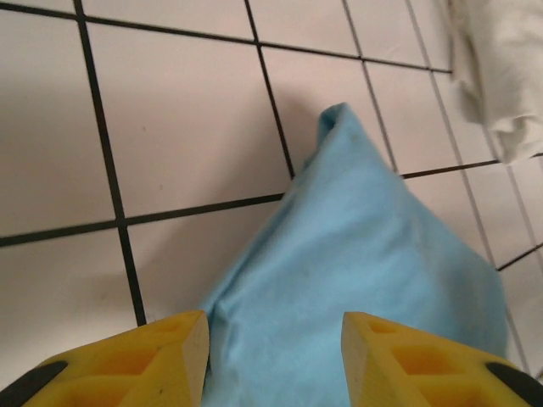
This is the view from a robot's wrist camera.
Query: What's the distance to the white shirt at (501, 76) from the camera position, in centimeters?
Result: 30.7cm.
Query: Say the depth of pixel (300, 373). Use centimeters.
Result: 14.8cm.
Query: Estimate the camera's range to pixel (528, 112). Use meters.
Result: 0.295m.
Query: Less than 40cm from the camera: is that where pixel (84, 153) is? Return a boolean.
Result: True
